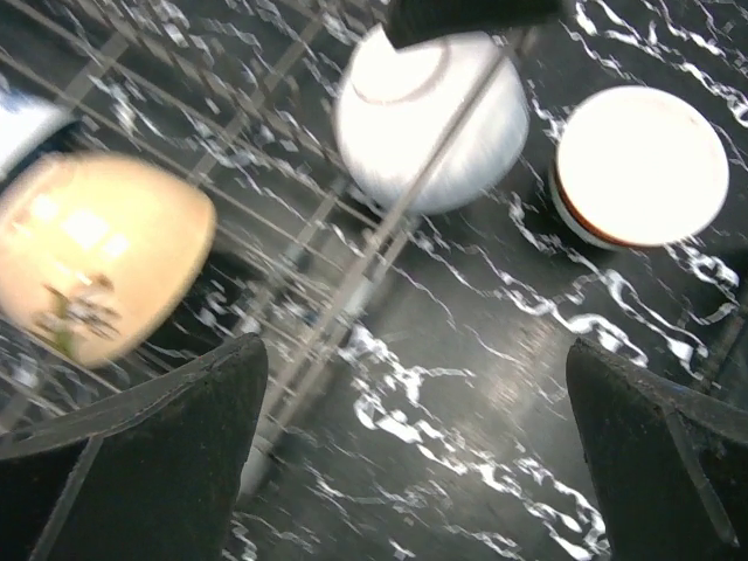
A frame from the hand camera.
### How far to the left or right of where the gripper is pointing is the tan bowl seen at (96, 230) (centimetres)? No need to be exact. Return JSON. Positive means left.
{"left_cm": 15}

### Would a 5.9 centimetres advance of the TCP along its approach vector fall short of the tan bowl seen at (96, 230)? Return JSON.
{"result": true}

